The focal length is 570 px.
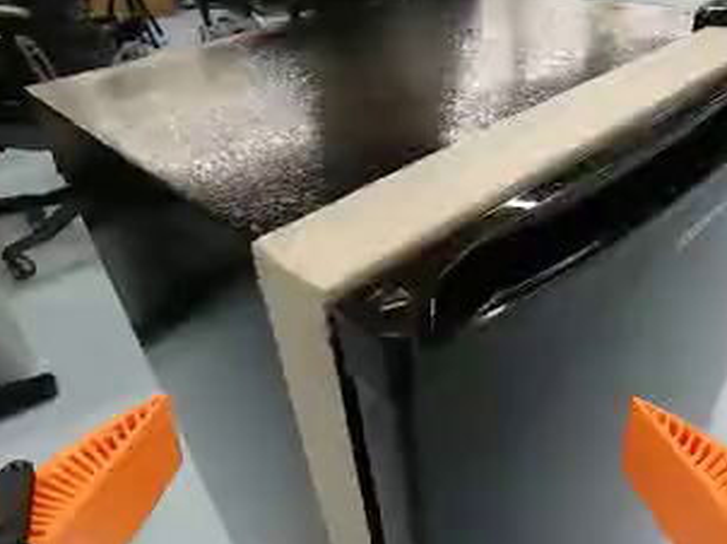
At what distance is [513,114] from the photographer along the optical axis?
314 millimetres

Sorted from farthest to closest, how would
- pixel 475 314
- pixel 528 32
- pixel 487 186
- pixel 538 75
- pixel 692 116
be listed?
pixel 528 32
pixel 538 75
pixel 692 116
pixel 487 186
pixel 475 314

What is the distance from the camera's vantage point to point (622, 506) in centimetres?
47.0

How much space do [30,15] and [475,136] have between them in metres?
1.348

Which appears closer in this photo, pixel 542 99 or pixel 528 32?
pixel 542 99

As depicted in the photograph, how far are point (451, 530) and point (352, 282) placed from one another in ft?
0.444

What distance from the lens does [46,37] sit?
134.9 cm

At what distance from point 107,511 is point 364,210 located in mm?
145

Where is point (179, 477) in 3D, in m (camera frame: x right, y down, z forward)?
(-0.341, 0.388, 1.094)

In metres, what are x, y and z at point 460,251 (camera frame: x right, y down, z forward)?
(0.037, -0.007, 0.215)

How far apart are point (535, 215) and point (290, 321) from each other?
111mm

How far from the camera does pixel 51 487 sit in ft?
0.462

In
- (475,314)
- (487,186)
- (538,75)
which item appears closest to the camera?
(475,314)

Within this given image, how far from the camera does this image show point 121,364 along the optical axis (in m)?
1.377

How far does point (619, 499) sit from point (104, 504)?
0.435 m

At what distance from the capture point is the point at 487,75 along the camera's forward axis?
37.2 cm

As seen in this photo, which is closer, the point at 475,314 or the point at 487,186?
the point at 475,314

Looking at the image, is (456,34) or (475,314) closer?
(475,314)

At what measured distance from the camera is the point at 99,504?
13.9 cm

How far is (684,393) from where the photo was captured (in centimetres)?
45.9

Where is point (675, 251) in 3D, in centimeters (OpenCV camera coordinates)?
(17.1, -1.1, 30.2)

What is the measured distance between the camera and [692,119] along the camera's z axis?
303mm

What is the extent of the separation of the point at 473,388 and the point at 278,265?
0.088 m
